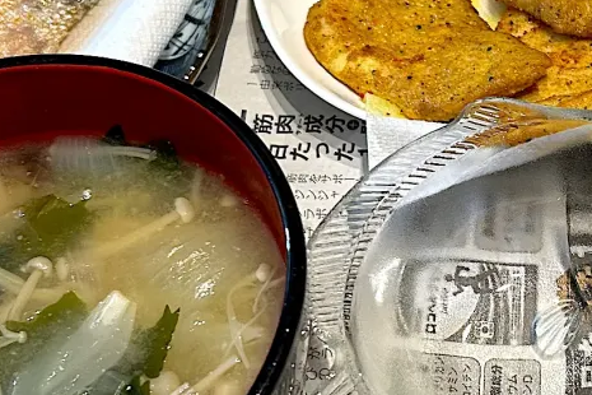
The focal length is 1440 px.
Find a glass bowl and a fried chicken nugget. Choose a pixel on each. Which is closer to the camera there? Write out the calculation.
Glass bowl: at (527, 307), depth ≈ 39.1 cm
Fried chicken nugget: at (416, 45), depth ≈ 43.6 cm
Depths: 39.1 < 43.6
Closer: glass bowl
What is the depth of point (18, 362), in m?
0.35
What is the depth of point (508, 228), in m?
0.40
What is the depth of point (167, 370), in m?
0.35
